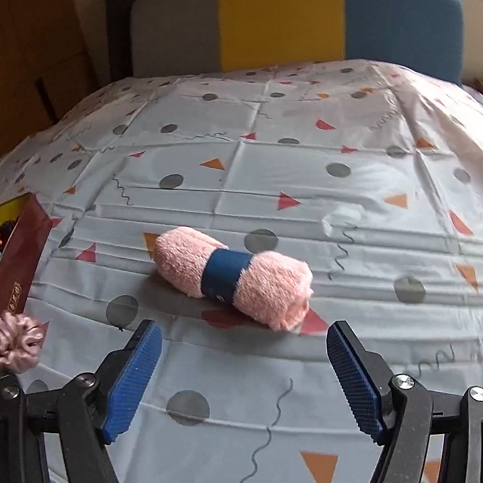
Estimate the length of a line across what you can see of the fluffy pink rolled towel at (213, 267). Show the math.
True size: about 12.4 cm
Edge pixels: (154, 245), (308, 303)
Apparent size = sqrt((308 - 154)^2 + (303 - 245)^2) = 165 px
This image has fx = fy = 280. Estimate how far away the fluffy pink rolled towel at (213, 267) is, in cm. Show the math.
Distance from the camera = focal length * true size / apparent size = 280 * 12.4 / 165 = 21.0 cm
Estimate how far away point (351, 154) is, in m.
0.333
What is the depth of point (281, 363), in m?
0.184
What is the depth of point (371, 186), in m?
0.290
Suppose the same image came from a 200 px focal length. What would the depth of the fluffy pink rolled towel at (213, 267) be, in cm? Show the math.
Distance from the camera = focal length * true size / apparent size = 200 * 12.4 / 165 = 15.0 cm
